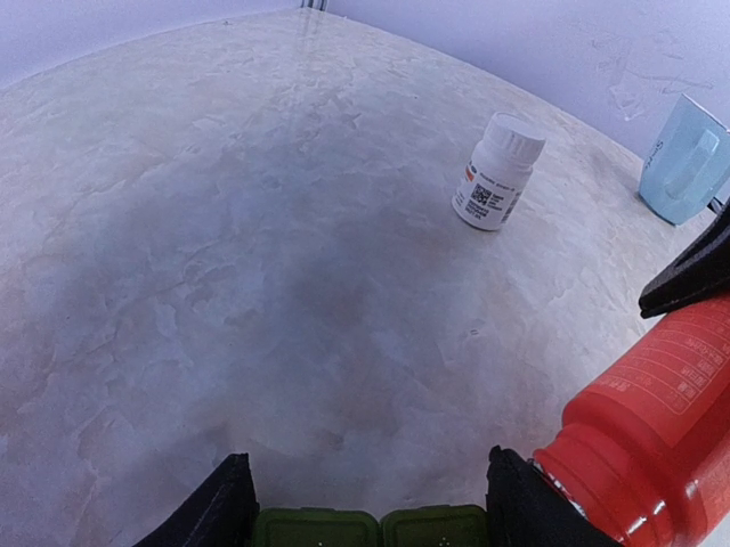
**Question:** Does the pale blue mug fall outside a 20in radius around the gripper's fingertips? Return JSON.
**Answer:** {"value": false}

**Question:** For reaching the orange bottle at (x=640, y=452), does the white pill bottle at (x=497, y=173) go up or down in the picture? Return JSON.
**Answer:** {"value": "down"}

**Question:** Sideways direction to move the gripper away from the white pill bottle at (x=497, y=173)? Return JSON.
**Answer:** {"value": "left"}

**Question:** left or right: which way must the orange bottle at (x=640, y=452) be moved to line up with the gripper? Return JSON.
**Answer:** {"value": "left"}

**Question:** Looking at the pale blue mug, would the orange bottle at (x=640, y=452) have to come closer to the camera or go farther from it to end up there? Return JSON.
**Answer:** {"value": "farther"}

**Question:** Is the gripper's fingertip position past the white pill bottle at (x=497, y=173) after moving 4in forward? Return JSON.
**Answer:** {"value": false}

